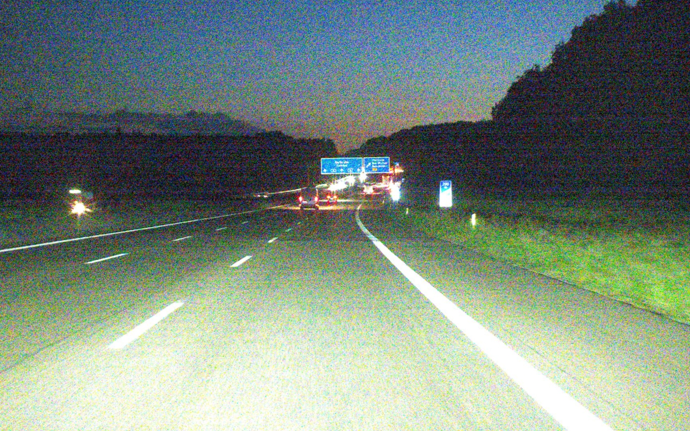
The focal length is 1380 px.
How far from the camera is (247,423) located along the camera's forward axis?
9.59m

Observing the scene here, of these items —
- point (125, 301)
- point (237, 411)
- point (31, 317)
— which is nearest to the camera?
point (237, 411)

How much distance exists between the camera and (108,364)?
1295 cm

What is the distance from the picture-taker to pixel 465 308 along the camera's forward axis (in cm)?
2031

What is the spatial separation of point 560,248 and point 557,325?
16.7 meters

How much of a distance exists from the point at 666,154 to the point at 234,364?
126ft

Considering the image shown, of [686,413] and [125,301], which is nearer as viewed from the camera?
[686,413]

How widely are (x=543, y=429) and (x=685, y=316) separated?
10.1m

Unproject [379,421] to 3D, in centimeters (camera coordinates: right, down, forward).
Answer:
(24, 146, 982)

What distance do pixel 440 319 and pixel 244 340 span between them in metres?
3.95

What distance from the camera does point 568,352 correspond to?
14576 millimetres

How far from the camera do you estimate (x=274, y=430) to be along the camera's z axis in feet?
30.8

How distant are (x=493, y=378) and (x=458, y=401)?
1493 mm

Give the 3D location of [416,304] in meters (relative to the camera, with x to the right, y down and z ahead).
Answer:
(1.11, 1.36, 21.21)

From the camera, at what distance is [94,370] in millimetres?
12451

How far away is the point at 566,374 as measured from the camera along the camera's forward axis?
12766 mm

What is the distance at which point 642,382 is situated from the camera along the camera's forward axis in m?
12.2

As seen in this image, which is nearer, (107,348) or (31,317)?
(107,348)

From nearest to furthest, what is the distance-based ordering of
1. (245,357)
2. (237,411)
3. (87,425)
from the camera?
(87,425) < (237,411) < (245,357)

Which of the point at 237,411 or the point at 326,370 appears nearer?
the point at 237,411

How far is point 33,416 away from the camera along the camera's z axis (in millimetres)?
9708

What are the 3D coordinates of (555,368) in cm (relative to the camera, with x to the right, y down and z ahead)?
(201, 146, 1319)

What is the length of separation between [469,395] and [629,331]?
20.7ft
